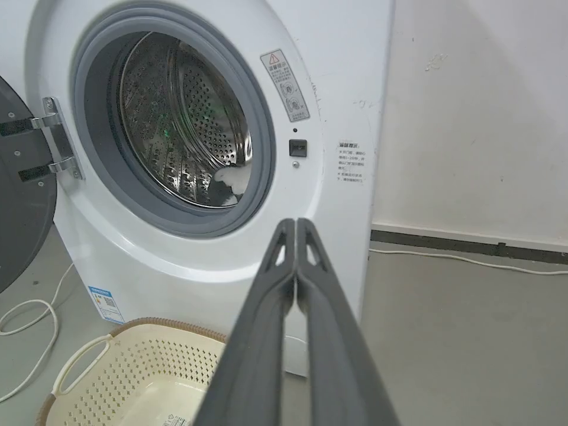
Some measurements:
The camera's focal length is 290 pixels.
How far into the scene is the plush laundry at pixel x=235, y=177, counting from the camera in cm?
65.5 centimetres
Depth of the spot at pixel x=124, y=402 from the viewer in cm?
54.4 centimetres
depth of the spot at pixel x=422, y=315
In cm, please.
70.9 centimetres
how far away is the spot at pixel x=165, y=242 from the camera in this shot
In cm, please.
52.6 centimetres
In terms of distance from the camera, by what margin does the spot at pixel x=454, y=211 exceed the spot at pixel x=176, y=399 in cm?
28.8 centimetres
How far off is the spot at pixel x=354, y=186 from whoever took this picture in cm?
34.0 centimetres
